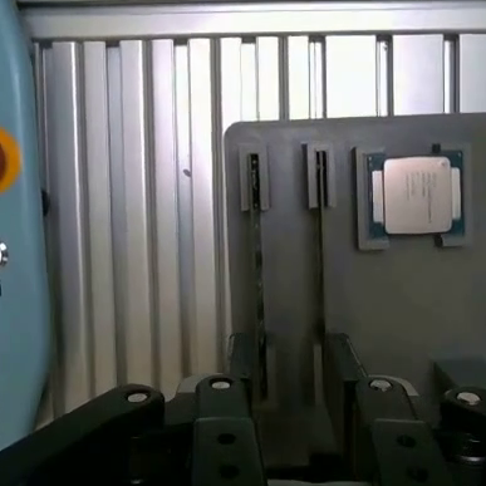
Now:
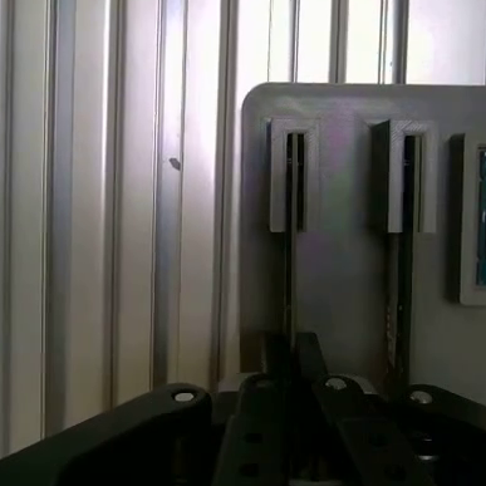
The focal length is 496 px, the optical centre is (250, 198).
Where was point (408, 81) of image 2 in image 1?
[327, 115]
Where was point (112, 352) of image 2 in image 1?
[153, 290]
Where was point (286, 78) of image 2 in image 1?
[254, 117]
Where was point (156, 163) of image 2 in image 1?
[175, 173]
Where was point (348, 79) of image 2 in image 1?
[290, 116]
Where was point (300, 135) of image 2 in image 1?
[255, 154]
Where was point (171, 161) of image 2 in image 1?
[184, 171]
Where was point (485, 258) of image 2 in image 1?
[372, 221]
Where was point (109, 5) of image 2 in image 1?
[142, 78]
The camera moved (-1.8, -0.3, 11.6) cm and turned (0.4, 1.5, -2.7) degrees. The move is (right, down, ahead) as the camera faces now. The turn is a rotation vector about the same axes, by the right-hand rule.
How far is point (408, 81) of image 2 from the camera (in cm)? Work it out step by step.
Match in image 1: (327, 115)
Lens distortion: small
Corrected for the turn = (327, 115) rotated by (-0.4, -1.5, 2.7) degrees = (317, 122)
Disparity in x = 317 - 408 = -91 px
Pixels from centre = 317 - 250 = 67 px
Depth = (focal length * move right - pixels from centre * move ahead) / disparity = (496 * (-1.8) - 67 * 11.6) / (-91) = (-892.8 - 777.2) / (-91) = -1670 / (-91) = 18.4 cm
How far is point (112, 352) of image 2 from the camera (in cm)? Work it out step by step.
Match in image 1: (153, 290)
Lens distortion: small
Corrected for the turn = (153, 290) rotated by (-0.4, -1.5, 2.7) degrees = (135, 289)
Disparity in y = 289 - 352 = -63 px
Pixels from centre = 289 - 198 = 91 px
Depth = (focal length * move down - pixels from centre * move ahead) / disparity = (496 * (-0.3) - 91 * 11.6) / (-63) = (-148.8 - 1055.6) / (-63) = -1204.4 / (-63) = 19.1 cm
